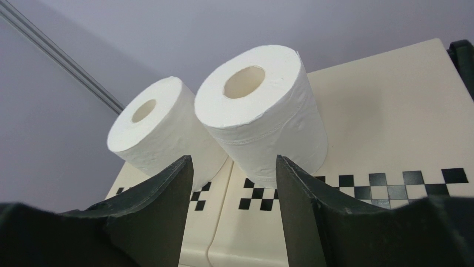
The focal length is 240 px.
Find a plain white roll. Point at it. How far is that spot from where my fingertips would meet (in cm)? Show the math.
Where the fingertips would meet: at (232, 160), depth ≈ 14.9 cm
Plain white roll: at (256, 108), depth ≈ 17.4 cm
Ahead = object depth − fingertip depth = 17.4 − 14.9 = 2.5 cm
Right of the fingertips ≈ 1.7 cm
Down from the fingertips ≈ -3.4 cm
Straight-line distance = √(ahead² + right² + down²) = √(2.5² + 1.7² + (-3.4)²) = 4.5 cm
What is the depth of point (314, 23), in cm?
42.4
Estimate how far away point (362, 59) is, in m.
0.29
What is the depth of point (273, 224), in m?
0.22
